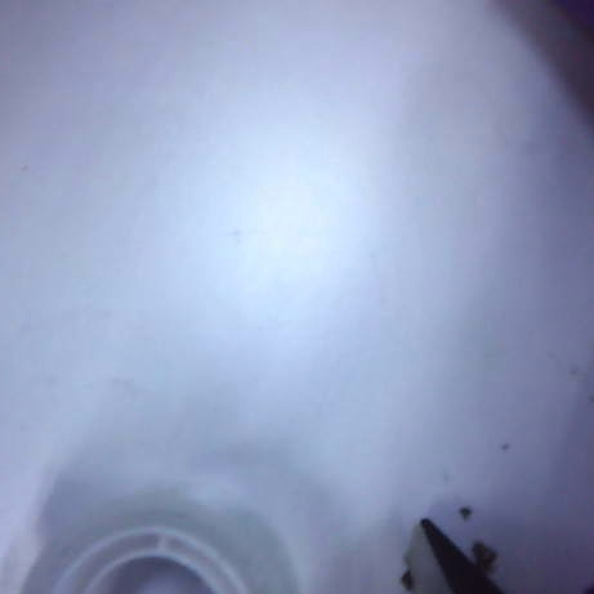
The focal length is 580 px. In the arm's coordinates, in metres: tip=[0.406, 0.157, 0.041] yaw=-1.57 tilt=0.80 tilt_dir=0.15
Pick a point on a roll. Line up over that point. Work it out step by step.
Roll: at (162, 567)
Going straight down, the gripper lands at: (204, 527)
Gap right in the image ~ -0.008 m
Gap up in the image ~ -0.007 m
Image right, in the arm's axes = (cos(yaw), sin(yaw)) = (cos(-1.57), sin(-1.57)) = (0.001, -1.000)
Image up, in the arm's axes = (-sin(yaw), cos(yaw)) = (1.000, 0.001)
Move = gap right * image right + gap up * image up = -0.008 * (0.001, -1.000) + (-0.007) * (1.000, 0.001) = (-0.007, 0.008) m
Target = tip + move = (0.406, 0.157) + (-0.007, 0.008) = (0.399, 0.165) m
Distance to move = sqrt((-0.007)**2 + 0.008**2) = 0.011 m
Lined up before the move (within 0.02 m)? 0.011 < 0.02, so yes
